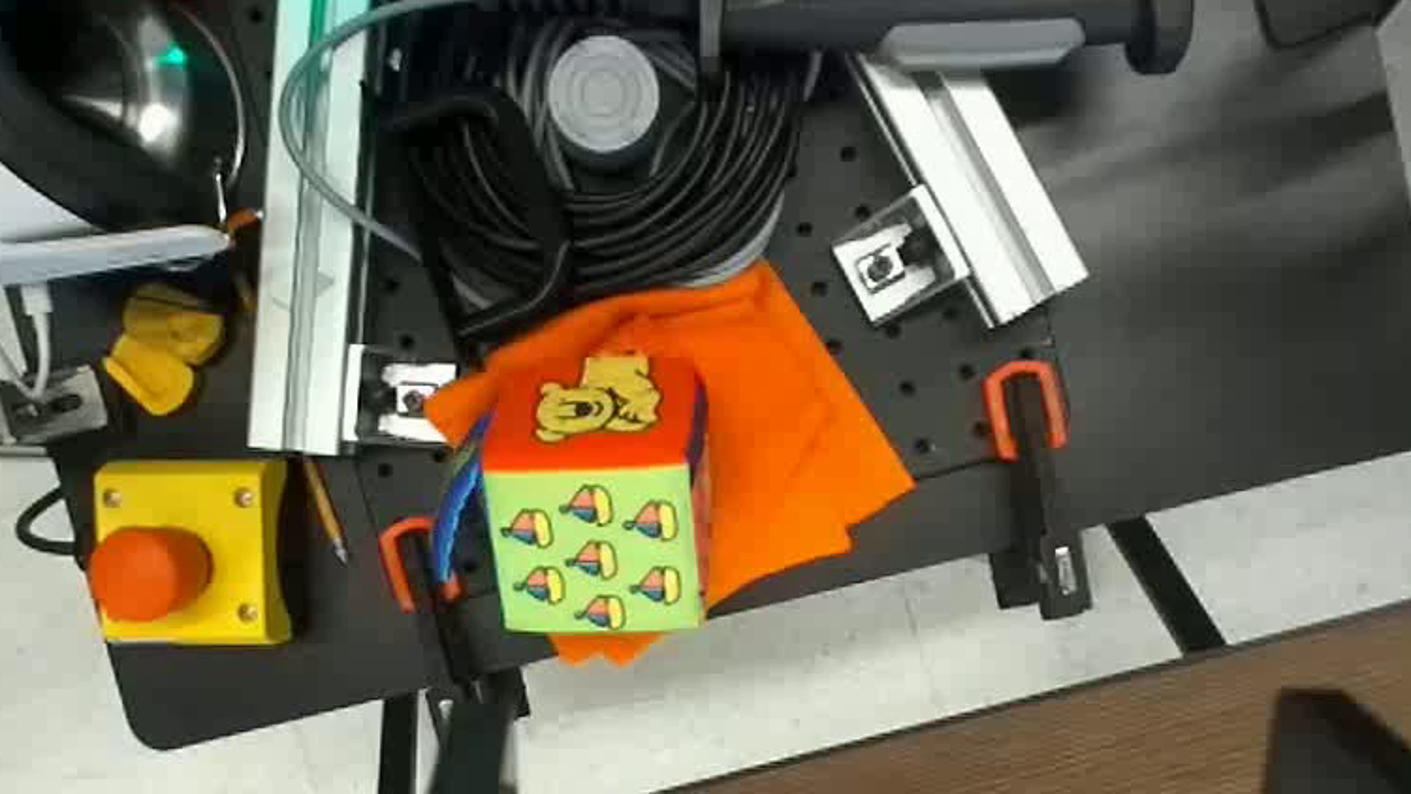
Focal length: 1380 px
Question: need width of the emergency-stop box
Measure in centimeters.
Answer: The width of the emergency-stop box is 7.7 centimetres.

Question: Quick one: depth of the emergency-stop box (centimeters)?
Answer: The depth at the emergency-stop box is 57.8 centimetres.

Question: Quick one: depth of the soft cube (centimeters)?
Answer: The soft cube sits 50.9 centimetres from the camera.

